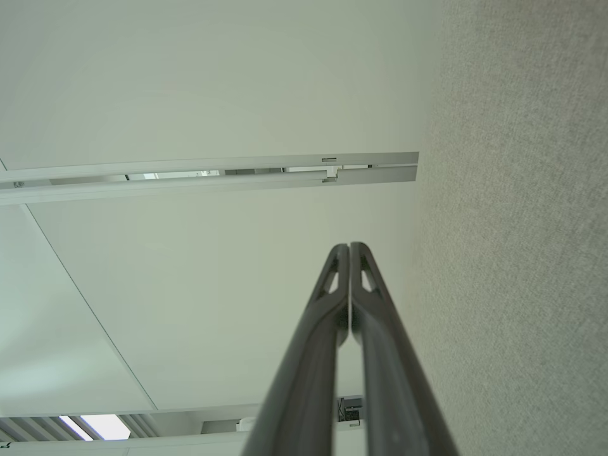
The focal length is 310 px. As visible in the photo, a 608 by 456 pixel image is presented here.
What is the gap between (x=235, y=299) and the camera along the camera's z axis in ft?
3.279

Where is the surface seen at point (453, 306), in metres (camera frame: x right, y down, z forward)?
(0.147, 0.078, 0.297)

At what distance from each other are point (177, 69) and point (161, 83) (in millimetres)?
49

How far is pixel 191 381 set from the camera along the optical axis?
123.3cm

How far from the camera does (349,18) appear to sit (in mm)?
591

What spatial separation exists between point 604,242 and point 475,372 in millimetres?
176

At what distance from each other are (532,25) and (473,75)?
7.5 cm

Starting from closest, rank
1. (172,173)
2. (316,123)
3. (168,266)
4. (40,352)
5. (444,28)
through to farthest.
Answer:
(444,28), (316,123), (172,173), (168,266), (40,352)

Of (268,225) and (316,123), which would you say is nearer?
(316,123)

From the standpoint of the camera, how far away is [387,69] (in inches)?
24.97

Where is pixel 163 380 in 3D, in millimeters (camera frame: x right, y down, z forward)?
(-534, 578, 1231)

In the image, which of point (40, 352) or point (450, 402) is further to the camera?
point (40, 352)

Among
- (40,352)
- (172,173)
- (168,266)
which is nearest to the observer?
(172,173)

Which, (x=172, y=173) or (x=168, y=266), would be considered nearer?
(x=172, y=173)

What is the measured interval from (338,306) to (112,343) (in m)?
1.290

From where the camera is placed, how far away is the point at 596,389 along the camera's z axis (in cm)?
13.7

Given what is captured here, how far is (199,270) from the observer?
945 millimetres

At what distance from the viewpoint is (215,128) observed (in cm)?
72.2

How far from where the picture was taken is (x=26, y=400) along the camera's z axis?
4.318 feet

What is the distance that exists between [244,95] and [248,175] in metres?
0.184

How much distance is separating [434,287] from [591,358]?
20.9 centimetres

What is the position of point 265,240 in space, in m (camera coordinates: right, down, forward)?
(-0.109, 0.036, 0.878)

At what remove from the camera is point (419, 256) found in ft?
1.342
